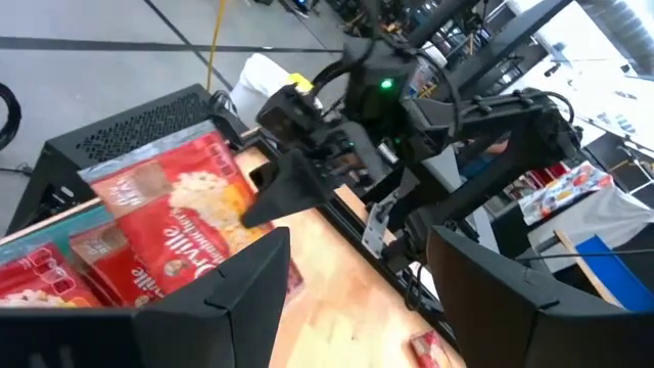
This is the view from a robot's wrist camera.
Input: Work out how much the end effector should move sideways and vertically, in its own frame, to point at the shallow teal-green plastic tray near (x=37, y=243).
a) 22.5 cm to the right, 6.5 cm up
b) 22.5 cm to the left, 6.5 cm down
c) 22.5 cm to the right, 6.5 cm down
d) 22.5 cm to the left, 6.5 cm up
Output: b
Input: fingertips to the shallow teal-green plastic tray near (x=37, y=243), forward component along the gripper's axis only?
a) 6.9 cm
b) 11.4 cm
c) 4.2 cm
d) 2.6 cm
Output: b
